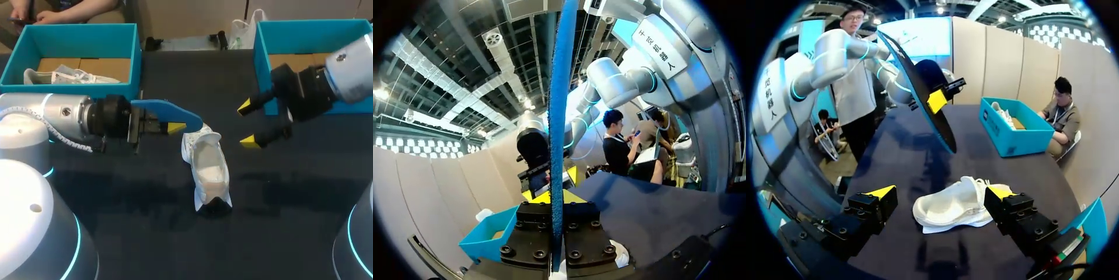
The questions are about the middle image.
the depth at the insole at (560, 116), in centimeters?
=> 5.5 cm
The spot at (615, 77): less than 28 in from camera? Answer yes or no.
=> yes
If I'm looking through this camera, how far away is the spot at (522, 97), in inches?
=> 278.3 in
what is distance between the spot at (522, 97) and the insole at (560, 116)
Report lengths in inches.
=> 309.3 in
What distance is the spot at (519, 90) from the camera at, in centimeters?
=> 644.3 cm
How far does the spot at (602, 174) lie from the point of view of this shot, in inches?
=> 36.8 in
